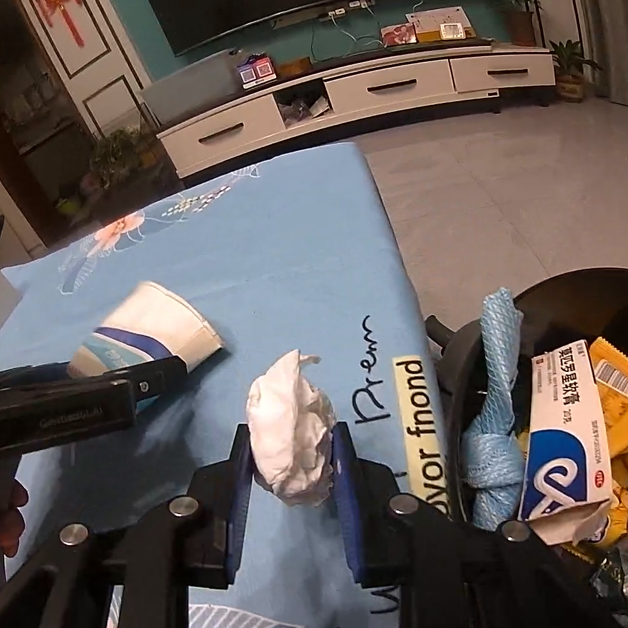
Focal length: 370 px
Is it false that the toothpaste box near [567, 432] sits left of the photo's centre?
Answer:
Yes.
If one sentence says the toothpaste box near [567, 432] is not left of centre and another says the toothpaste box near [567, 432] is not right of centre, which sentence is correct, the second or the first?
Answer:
The first.
